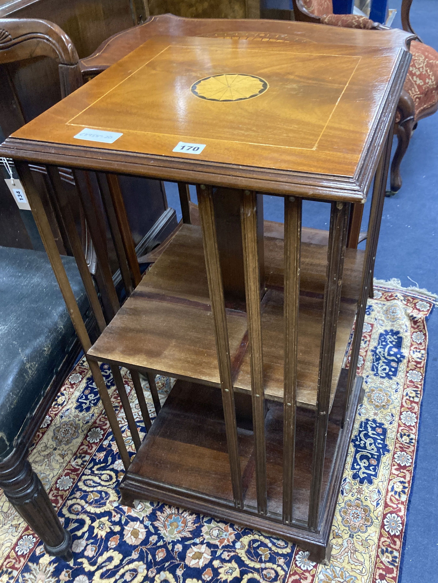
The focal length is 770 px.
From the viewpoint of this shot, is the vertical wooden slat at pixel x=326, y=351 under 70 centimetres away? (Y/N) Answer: N
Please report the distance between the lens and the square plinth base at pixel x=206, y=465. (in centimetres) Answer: ~160.6 centimetres
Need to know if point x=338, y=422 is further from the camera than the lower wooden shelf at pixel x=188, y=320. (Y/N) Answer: Y
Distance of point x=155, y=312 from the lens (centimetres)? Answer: ~144.2 centimetres
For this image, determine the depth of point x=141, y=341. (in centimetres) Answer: ~139.9 centimetres
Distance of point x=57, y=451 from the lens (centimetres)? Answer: ~178.1 centimetres
